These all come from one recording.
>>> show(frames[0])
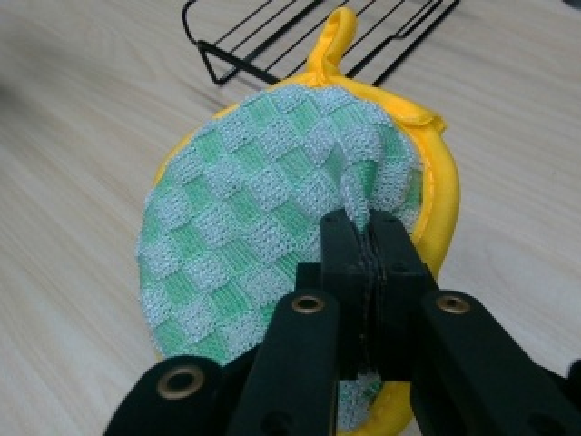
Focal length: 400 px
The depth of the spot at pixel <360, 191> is eleven centimetres.
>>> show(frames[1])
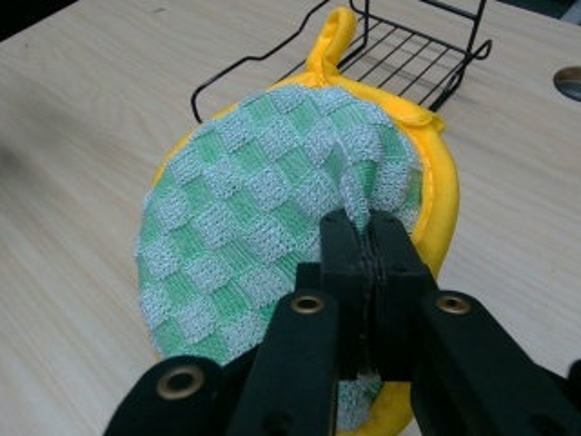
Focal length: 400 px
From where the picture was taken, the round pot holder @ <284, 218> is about twelve centimetres away.
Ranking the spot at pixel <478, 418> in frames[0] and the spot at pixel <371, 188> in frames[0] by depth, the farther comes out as the spot at pixel <371, 188> in frames[0].
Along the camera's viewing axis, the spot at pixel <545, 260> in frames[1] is twenty-five centimetres out.
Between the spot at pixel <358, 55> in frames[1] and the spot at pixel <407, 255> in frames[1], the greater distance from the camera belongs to the spot at pixel <358, 55> in frames[1].
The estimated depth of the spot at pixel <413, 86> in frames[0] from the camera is twenty-nine centimetres.
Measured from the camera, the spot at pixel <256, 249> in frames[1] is thirteen centimetres away.
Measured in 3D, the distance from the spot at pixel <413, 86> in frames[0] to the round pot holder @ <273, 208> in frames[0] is twenty-two centimetres.
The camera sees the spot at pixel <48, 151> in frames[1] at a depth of thirty-seven centimetres.
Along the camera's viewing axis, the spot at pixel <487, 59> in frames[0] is twenty-nine centimetres out.
